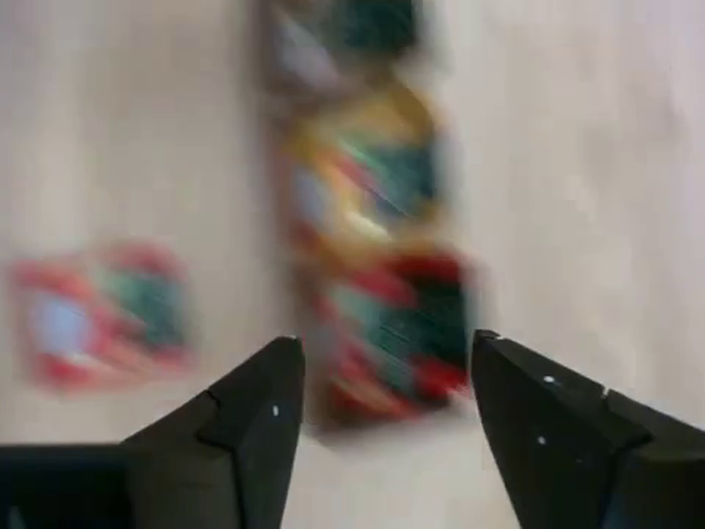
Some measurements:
What's the depth of the surface at (645, 56) in this frame?
=> 0.329 metres, roughly.
Which object has the greater depth, the surface at (528, 306) or the surface at (276, 400)?
=> The surface at (528, 306), I'd say.
Give me the depth of the surface at (234, 99).
=> Somewhere near 0.270 metres.
Tell me the distance between the camera and the surface at (25, 152).
=> Roughly 0.245 metres from the viewpoint.
